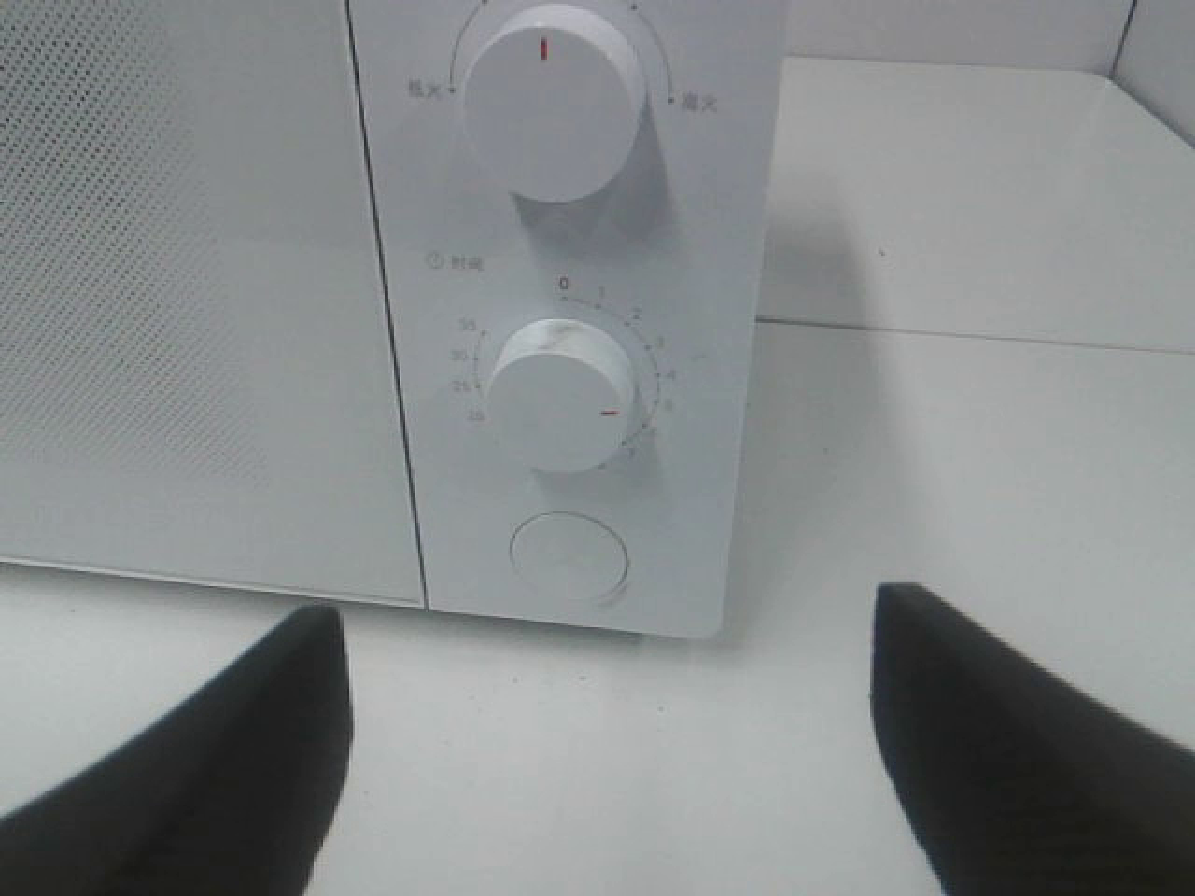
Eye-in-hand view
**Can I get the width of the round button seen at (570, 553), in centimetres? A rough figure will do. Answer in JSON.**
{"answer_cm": 3}

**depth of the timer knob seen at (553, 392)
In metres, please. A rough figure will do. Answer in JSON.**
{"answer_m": 0.22}

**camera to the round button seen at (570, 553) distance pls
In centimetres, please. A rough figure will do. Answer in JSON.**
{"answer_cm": 27}

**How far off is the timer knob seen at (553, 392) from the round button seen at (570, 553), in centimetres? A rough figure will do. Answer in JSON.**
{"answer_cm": 7}

